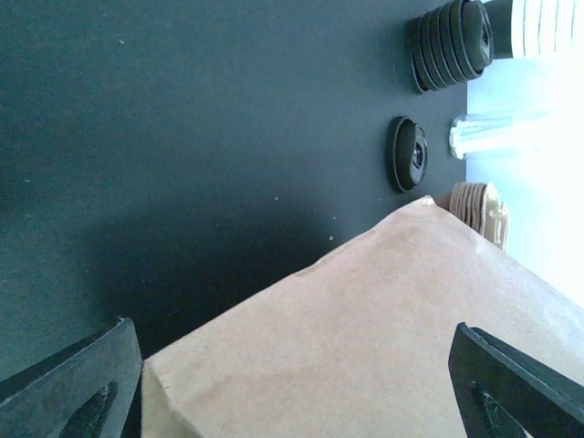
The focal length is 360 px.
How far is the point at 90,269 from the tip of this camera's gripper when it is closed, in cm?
10.4

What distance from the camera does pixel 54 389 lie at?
0.064 m

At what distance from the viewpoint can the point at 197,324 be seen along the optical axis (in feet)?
0.648

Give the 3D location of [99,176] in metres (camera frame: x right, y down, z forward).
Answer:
(-0.083, -0.019, 0.152)

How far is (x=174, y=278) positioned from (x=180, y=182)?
5.0cm

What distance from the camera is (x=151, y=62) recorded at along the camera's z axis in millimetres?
169

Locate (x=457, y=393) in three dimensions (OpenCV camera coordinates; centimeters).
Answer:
(4.2, 4.4, 9.1)

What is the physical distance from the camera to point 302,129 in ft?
0.873

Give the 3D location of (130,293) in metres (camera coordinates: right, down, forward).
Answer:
(-0.076, 0.033, 0.166)

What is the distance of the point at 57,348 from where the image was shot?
143mm

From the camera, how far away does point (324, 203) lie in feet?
0.965

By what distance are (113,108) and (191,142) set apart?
0.042m

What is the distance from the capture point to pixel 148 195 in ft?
0.560

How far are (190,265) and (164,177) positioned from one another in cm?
4.9

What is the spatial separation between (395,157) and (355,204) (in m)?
0.091

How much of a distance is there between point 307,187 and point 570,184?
0.624 m

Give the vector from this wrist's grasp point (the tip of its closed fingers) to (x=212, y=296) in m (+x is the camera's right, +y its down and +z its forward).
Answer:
(-0.047, 0.009, 0.109)

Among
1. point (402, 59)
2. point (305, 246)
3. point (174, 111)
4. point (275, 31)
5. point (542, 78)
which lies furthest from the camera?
point (542, 78)

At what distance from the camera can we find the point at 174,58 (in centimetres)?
17.8

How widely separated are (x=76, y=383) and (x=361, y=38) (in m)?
0.347

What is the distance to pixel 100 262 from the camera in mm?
155

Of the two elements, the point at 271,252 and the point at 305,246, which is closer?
the point at 271,252

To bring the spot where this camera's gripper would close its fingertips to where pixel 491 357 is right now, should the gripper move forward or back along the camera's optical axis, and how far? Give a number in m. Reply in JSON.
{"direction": "back", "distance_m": 0.020}

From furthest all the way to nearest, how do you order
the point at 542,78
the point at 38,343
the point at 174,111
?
the point at 542,78 → the point at 174,111 → the point at 38,343

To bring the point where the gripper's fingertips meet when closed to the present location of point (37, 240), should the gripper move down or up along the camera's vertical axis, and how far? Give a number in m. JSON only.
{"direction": "up", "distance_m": 0.026}

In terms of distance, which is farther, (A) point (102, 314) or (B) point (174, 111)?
(B) point (174, 111)

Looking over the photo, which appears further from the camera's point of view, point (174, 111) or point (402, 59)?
point (402, 59)
